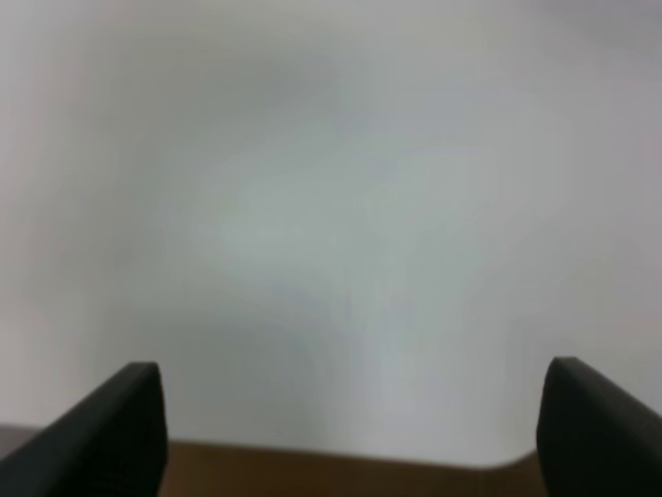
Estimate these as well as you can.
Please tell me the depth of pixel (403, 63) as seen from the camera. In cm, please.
29.1cm
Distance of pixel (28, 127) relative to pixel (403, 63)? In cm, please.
18.0cm
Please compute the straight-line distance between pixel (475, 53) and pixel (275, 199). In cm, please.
11.4cm
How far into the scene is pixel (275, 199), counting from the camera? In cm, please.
29.5cm
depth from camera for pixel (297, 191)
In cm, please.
29.5cm
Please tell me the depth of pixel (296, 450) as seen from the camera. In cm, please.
29.7cm
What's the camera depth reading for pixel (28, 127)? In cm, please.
30.1cm
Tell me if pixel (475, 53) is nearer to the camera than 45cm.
Yes
